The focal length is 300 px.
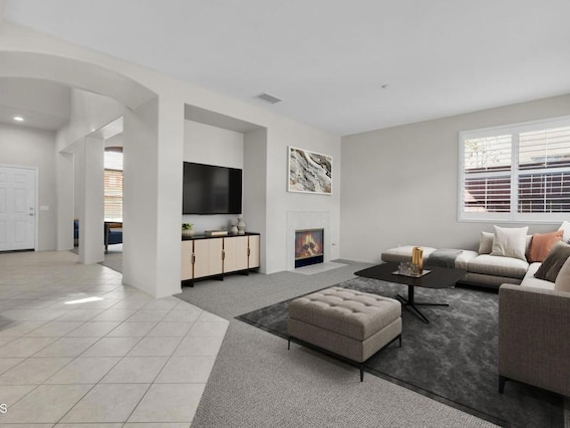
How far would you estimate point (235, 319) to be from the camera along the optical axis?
9.93 ft

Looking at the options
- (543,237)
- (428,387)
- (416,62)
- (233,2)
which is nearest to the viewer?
(428,387)

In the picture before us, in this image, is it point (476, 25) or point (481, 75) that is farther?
point (481, 75)

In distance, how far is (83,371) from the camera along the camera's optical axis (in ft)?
6.73

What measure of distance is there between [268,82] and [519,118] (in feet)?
13.0

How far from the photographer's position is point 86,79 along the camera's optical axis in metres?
3.50

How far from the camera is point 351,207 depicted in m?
6.68

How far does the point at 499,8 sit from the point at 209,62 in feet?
9.35

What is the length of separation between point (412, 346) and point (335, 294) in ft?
2.40

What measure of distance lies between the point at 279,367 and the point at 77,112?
693 centimetres

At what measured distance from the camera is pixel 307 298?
242 cm

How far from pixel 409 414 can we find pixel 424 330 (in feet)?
4.23

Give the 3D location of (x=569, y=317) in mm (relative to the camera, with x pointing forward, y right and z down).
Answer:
(1569, 1482, 542)

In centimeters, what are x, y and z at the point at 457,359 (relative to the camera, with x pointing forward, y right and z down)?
(223, 128, 108)

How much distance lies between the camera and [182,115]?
396cm

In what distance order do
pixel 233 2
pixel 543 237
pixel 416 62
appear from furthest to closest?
pixel 543 237
pixel 416 62
pixel 233 2

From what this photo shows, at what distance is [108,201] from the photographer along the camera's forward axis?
31.9 ft

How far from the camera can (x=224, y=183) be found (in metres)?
5.13

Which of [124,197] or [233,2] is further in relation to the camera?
[124,197]

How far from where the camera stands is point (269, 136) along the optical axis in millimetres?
5196

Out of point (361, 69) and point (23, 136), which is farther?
point (23, 136)

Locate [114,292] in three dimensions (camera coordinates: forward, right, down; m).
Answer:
(3.94, -2.22, 1.03)

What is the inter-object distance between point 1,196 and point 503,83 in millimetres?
9873
